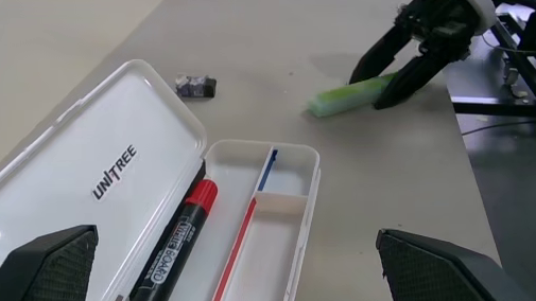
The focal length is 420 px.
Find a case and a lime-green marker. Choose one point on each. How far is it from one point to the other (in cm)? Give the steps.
Case: at (116, 164), depth ≈ 25.0 cm
Lime-green marker: at (346, 98), depth ≈ 35.8 cm
Difference in the image plane ≈ 18.7 cm
Depth difference = 35.8 - 25.0 = 10.8 cm
Distance = √(difference in the image plane² + depth difference²) = √(18.7² + 10.8²) = 21.6 cm
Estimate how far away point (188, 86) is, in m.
0.414
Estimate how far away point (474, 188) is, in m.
0.281
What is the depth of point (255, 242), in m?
0.272
